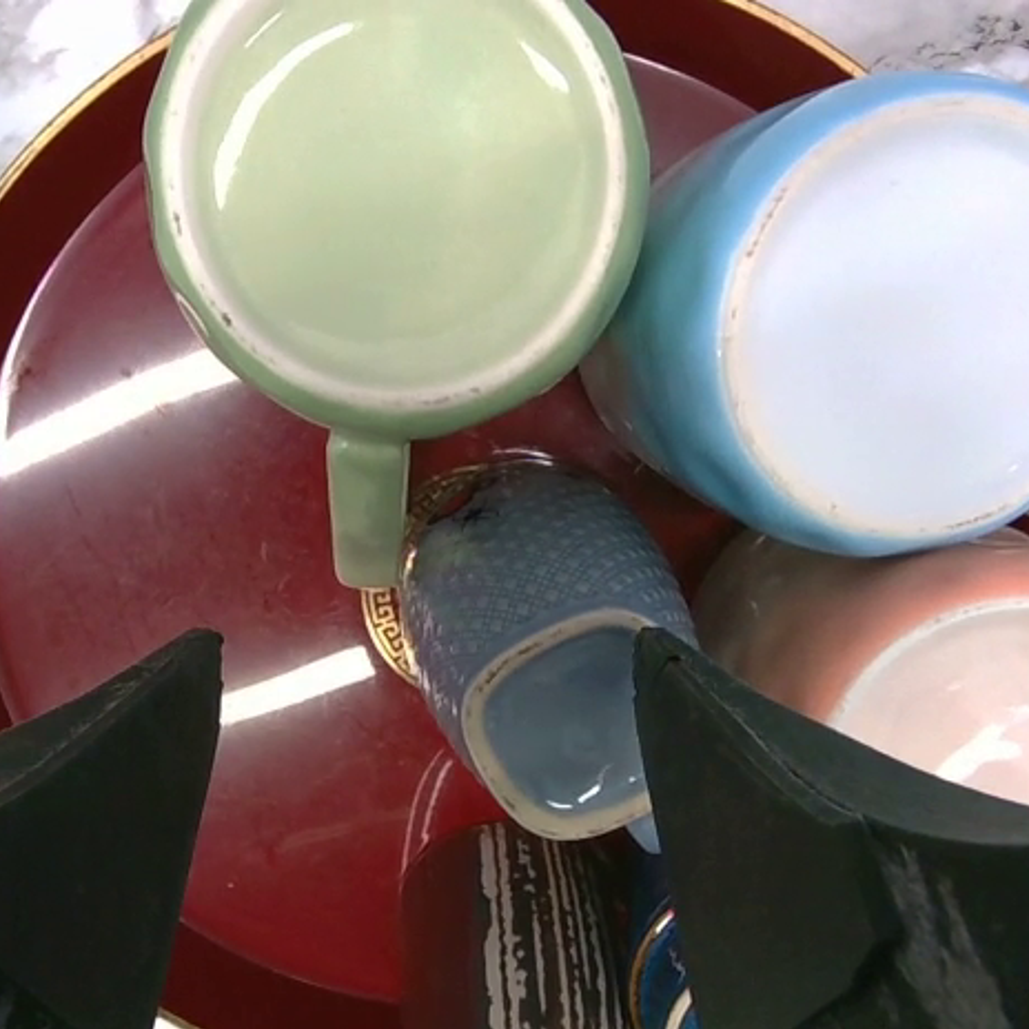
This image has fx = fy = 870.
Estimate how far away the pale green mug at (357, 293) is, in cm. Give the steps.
Physical size ≈ 7.2 cm
Edge pixels: (176, 293), (622, 293)
Size in pixels = 622 − 176 = 446 px
Depth = focal length × physical size ÷ size in pixels = 870 × 7.2 ÷ 446 = 14.0 cm
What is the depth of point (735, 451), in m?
0.146
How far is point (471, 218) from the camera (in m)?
0.133
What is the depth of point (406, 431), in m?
0.146
